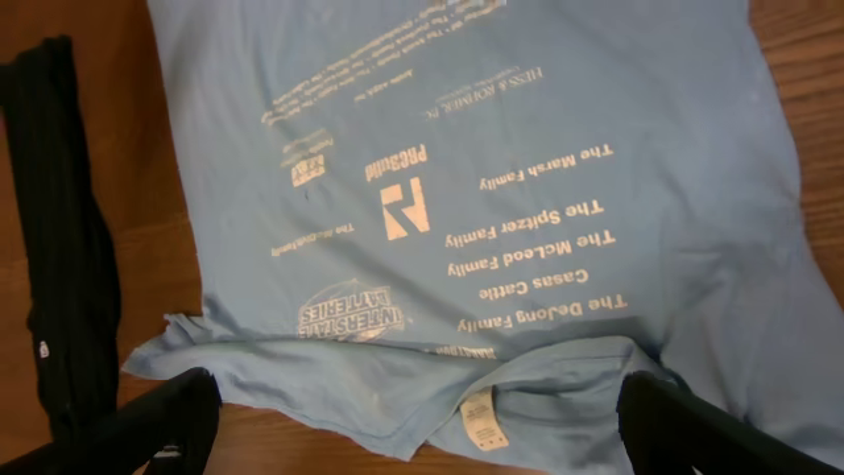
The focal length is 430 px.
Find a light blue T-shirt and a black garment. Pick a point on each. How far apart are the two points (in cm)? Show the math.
Light blue T-shirt: at (529, 198), depth ≈ 28.3 cm
Black garment: at (60, 251), depth ≈ 56.6 cm
Difference across the image ≈ 55.5 cm
Depth difference = 56.6 - 28.3 = 28.3 cm
Distance = √(difference across the image² + depth difference²) = √(55.5² + 28.3²) = 62.3 cm
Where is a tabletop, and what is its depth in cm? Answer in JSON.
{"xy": [119, 238], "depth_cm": 52.0}
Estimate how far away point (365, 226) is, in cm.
34.6
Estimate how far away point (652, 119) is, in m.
0.248
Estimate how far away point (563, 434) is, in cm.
27.2
